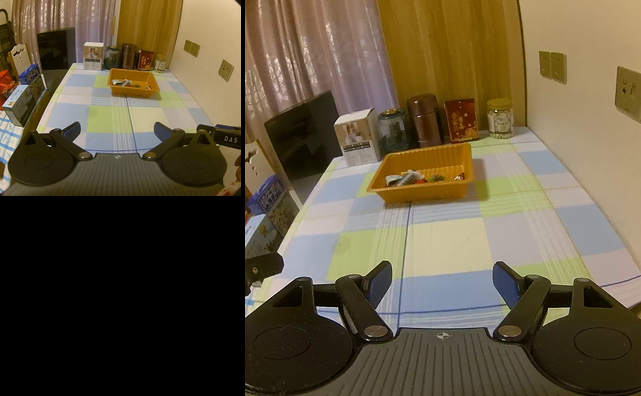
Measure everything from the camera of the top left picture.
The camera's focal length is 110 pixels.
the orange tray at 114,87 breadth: 27.8 centimetres
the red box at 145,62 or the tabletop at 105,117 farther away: the red box
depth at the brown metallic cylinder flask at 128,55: 77.8 centimetres
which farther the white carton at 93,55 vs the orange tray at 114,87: the white carton
